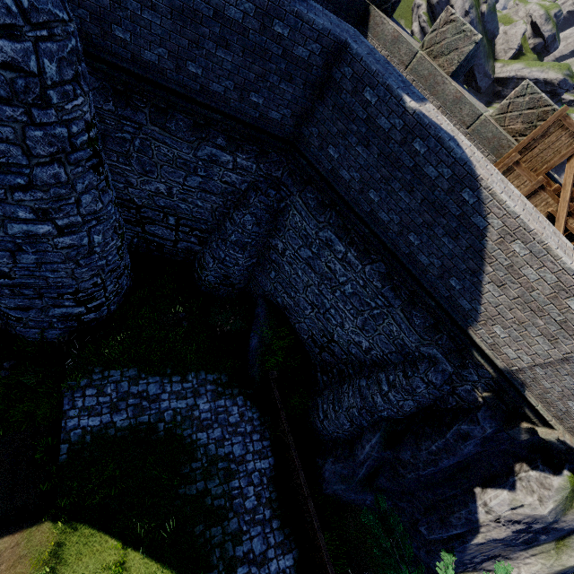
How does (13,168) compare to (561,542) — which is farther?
(561,542)

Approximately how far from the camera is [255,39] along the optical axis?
6.16m

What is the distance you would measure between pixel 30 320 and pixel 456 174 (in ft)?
43.9

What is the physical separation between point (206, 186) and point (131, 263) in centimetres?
550

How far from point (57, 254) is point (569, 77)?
69.3 m

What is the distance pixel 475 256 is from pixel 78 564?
13.1 metres

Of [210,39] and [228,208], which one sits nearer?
[210,39]

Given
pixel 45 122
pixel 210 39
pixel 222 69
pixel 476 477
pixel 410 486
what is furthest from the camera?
pixel 410 486

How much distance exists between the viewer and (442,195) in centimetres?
634

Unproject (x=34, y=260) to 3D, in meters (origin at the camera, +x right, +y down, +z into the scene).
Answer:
(-6.63, -0.69, 7.54)

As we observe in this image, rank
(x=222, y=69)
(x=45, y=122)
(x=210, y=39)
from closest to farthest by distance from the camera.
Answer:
(x=45, y=122)
(x=210, y=39)
(x=222, y=69)

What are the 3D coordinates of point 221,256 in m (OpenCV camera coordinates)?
(-2.65, -1.23, 11.71)

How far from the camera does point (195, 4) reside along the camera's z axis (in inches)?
224

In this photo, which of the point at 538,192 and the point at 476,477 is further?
the point at 476,477

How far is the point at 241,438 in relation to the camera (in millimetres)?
11156

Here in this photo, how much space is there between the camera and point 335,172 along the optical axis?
775cm

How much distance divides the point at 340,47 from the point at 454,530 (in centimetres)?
1430

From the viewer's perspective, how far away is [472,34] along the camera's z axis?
7922 mm

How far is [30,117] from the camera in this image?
17.2 ft

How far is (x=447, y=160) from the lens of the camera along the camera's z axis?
597 centimetres

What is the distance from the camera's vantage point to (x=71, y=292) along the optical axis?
9352 mm

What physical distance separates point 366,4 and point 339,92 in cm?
474

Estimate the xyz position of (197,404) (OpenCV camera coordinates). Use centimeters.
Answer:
(-347, 455, 1116)
